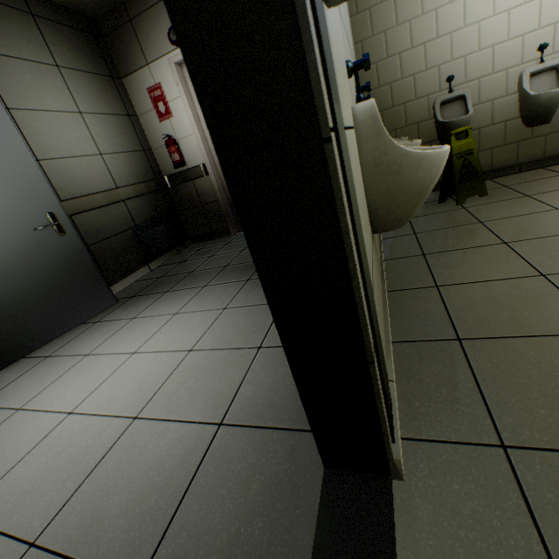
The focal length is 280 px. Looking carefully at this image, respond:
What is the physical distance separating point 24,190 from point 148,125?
2480 mm

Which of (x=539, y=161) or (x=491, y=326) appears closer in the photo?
(x=491, y=326)

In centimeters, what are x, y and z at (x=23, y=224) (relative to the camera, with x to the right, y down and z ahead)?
(-222, -47, 242)

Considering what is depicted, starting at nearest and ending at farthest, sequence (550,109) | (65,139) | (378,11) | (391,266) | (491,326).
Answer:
(491,326), (391,266), (550,109), (378,11), (65,139)

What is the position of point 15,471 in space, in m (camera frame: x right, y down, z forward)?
(-1.22, 0.89, 1.29)

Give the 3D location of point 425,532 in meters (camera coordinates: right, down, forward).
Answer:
(0.37, 0.64, 0.71)

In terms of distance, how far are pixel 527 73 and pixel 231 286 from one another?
3.69 meters

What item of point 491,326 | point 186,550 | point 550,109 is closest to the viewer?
point 186,550

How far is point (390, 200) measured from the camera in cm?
121

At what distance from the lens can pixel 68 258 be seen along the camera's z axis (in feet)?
8.80

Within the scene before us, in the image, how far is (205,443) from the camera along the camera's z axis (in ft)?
3.73

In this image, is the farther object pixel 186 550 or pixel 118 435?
pixel 118 435

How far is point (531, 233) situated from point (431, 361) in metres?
1.47

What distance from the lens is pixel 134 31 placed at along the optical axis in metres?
3.76

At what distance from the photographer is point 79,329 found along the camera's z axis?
2740mm

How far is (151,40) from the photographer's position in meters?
3.76

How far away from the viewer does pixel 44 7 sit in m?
3.20

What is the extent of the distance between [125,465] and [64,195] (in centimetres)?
317

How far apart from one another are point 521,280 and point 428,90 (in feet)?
9.15

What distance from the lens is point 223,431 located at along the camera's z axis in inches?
46.0

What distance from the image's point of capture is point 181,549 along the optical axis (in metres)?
0.83

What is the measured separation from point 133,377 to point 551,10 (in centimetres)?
483

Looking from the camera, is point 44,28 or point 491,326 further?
point 44,28
